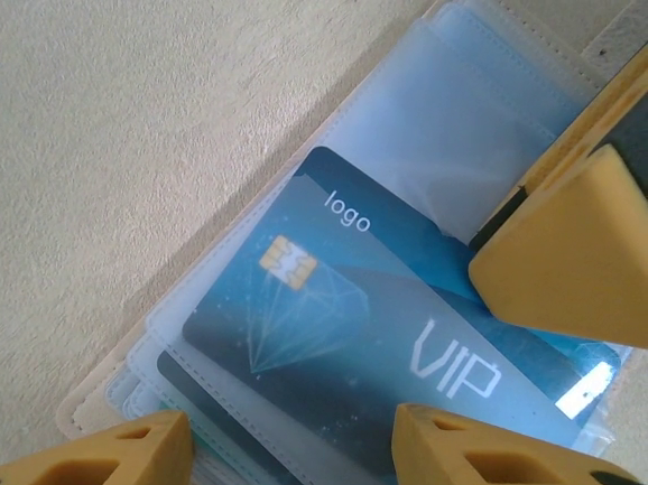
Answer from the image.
how far should the hand go to the side and up or down to be in front of the dark blue credit card @ (357, 325)

15 mm right, 17 mm up

